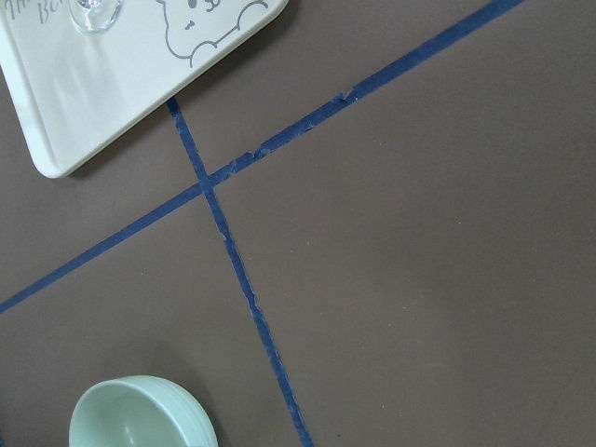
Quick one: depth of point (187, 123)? About 0.350 metres.
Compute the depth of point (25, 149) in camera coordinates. About 0.442 metres.
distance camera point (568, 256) About 0.241 metres.
